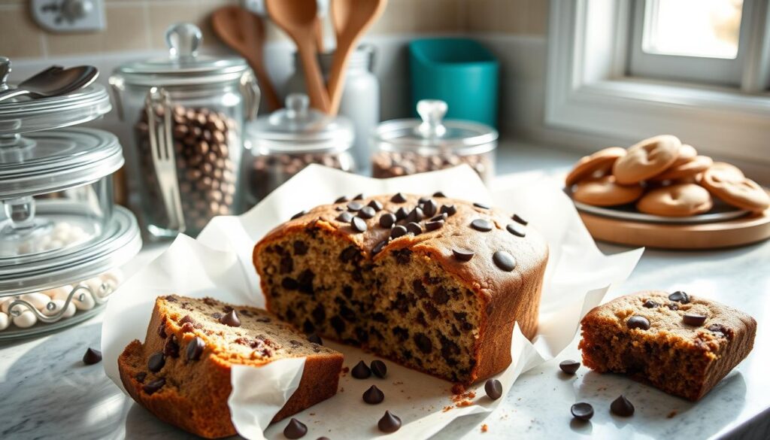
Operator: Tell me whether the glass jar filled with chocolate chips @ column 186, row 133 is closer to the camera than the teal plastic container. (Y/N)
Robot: Y
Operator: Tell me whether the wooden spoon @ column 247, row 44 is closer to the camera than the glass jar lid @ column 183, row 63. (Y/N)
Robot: N
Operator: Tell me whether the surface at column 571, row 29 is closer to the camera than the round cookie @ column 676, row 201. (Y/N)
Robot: N
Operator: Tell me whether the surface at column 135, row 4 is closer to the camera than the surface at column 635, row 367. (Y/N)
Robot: N
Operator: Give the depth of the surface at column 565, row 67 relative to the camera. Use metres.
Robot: About 1.175 m
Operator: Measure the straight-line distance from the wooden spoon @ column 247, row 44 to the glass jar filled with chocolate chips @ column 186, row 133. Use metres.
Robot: About 0.192 m
